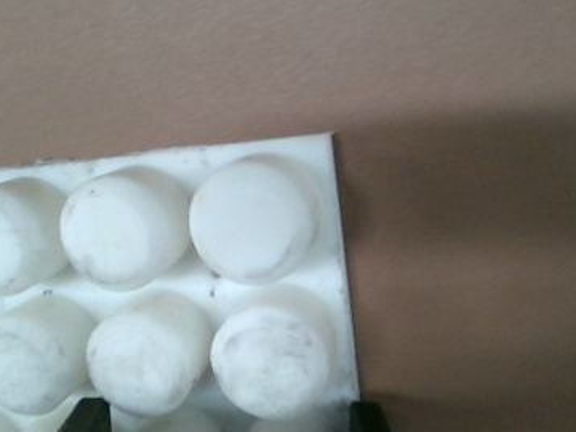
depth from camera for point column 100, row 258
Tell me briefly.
The z-distance from the camera to point column 100, row 258 is 13.2 cm.
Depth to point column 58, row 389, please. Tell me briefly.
Measured from the camera, point column 58, row 389 is 14.7 cm away.
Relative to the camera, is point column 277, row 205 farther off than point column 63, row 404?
no
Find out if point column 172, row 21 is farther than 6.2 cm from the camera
yes
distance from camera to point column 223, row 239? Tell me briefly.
Point column 223, row 239 sits 12.6 cm from the camera.
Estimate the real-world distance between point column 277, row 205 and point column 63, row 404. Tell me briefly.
The distance of point column 277, row 205 from point column 63, row 404 is about 8.0 cm.
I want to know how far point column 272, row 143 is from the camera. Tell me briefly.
The camera sees point column 272, row 143 at a depth of 14.1 cm.
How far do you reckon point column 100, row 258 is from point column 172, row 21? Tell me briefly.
The estimated distance from point column 172, row 21 to point column 100, row 258 is 5.8 cm.
